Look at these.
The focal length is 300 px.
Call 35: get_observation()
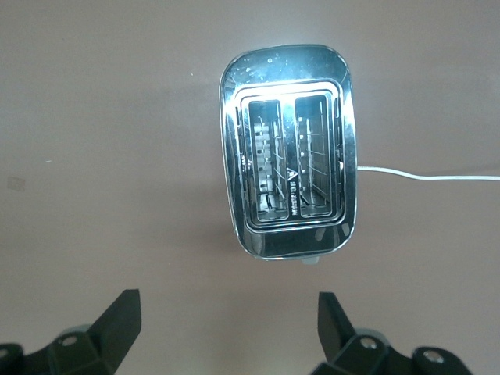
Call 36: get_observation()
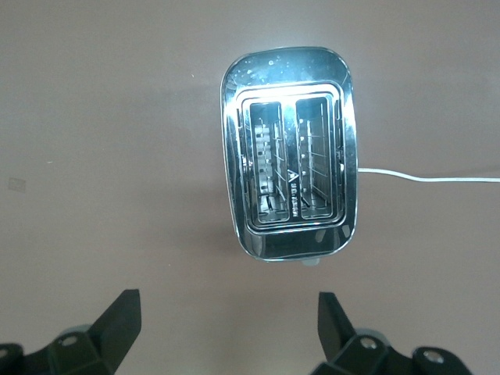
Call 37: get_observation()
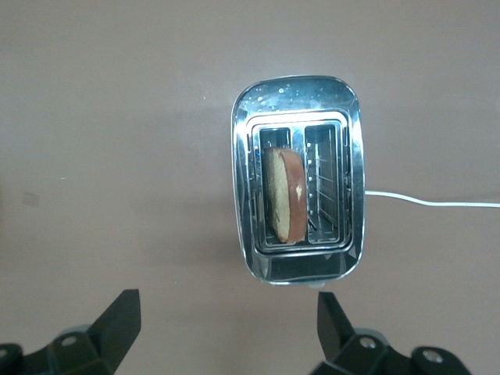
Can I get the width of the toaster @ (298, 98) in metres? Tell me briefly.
The span of the toaster @ (298, 98) from edge to edge is 0.153 m.

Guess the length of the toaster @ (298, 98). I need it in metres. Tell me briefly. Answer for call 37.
The estimate for the length of the toaster @ (298, 98) is 0.244 m.

